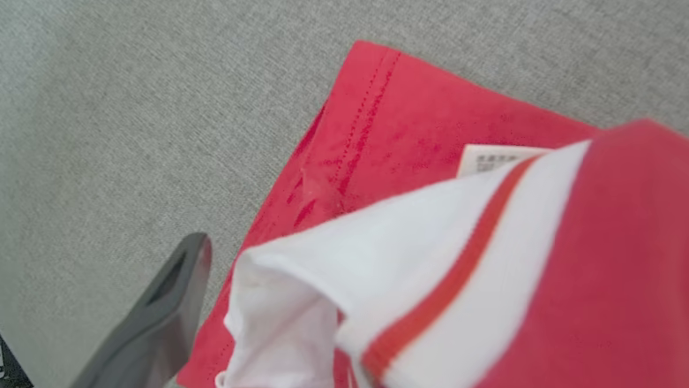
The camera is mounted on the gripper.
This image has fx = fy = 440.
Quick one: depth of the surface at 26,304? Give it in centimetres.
Estimated at 20.7 cm.

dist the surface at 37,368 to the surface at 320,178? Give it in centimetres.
It's about 17.6 cm.

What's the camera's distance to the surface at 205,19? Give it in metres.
0.191 m.

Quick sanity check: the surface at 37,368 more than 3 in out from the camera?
yes

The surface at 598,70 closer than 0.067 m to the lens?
no

